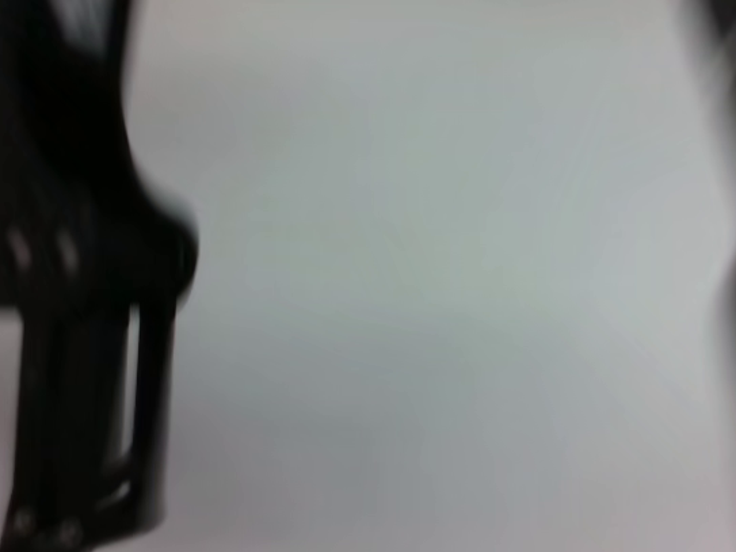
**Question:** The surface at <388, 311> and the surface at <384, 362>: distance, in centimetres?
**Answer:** ~2.4 centimetres

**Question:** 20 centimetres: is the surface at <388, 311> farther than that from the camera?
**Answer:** Yes.

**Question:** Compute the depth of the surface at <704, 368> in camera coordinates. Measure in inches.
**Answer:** 14.1 inches from the camera.

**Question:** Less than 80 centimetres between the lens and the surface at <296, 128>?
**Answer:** Yes.

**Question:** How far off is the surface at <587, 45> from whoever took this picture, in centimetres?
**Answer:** That's 45.1 centimetres.

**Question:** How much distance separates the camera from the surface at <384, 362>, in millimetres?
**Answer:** Around 333 millimetres.

